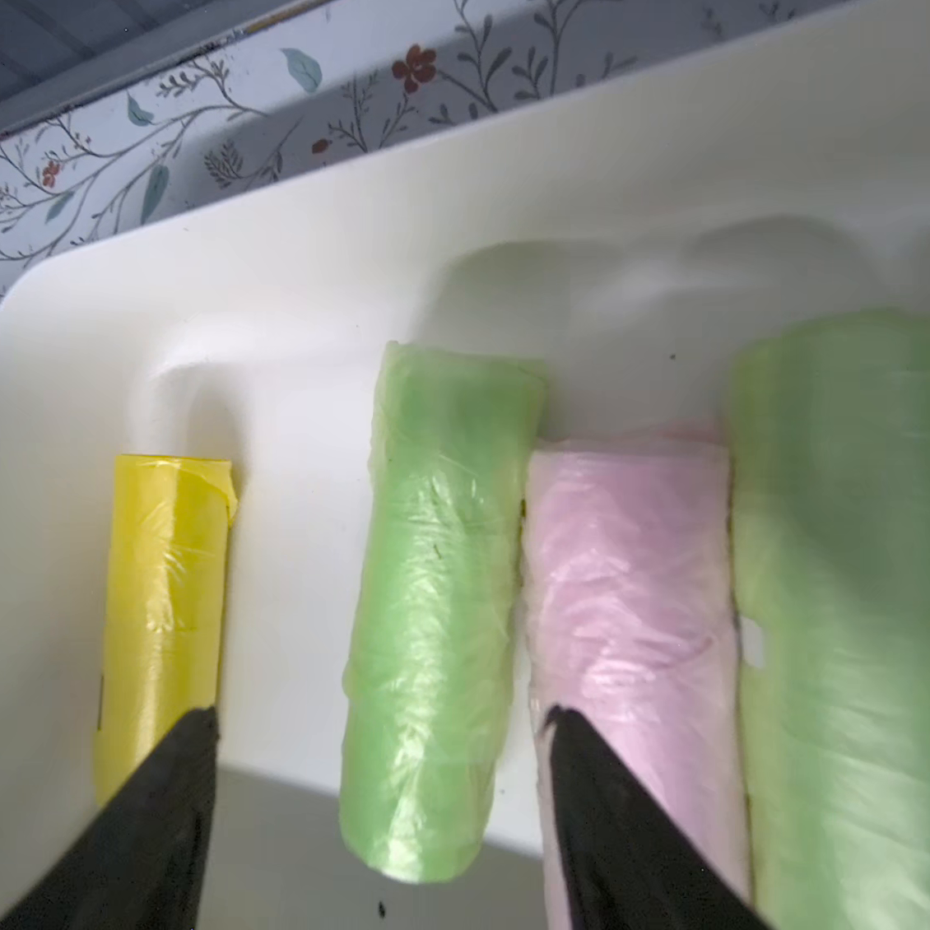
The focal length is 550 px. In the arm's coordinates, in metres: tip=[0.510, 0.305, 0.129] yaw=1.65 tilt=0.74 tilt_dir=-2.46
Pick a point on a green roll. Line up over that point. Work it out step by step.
Green roll: at (434, 592)
Where the gripper would land: (492, 661)
Error right in the picture ≈ -0.015 m
Error up in the picture ≈ 0.015 m
Picture right, in the arm's axes = (cos(yaw), sin(yaw)) = (cos(1.65), sin(1.65)) = (-0.079, 0.997)
Picture up, in the arm's axes = (-sin(yaw), cos(yaw)) = (-0.997, -0.079)
Move = error right × picture right + error up × picture up = -0.015 × (-0.079, 0.997) + 0.015 × (-0.997, -0.079) = (-0.014, -0.016) m
Goal = tip + move = (0.510, 0.305) + (-0.014, -0.016) = (0.496, 0.289) m
Distance to move = √((-0.014)² + (-0.016)²) = 0.021 m
Lined up before moving (within 0.02 m)? 0.021 ≥ 0.02, so no
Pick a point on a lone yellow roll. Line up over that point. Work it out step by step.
Lone yellow roll: at (165, 583)
Where the gripper would land: (492, 661)
Error right in the picture ≈ -0.130 m
Error up in the picture ≈ 0.008 m
Picture right, in the arm's axes = (cos(yaw), sin(yaw)) = (cos(1.65), sin(1.65)) = (-0.079, 0.997)
Picture up, in the arm's axes = (-sin(yaw), cos(yaw)) = (-0.997, -0.079)
Move = error right × picture right + error up × picture up = -0.130 × (-0.079, 0.997) + 0.008 × (-0.997, -0.079) = (0.002, -0.130) m
Goal = tip + move = (0.510, 0.305) + (0.002, -0.130) = (0.512, 0.175) m
Distance to move = √(0.002² + (-0.130)²) = 0.130 m
Lined up before moving (within 0.02 m)? 0.130 ≥ 0.02, so no
